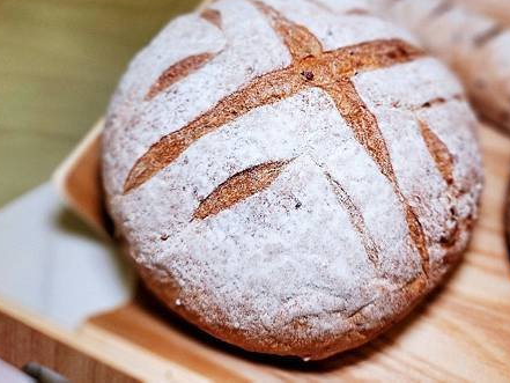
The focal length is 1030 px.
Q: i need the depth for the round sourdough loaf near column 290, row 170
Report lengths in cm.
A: Roughly 54.3 centimeters
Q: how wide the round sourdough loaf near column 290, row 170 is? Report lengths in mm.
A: Roughly 205 millimeters
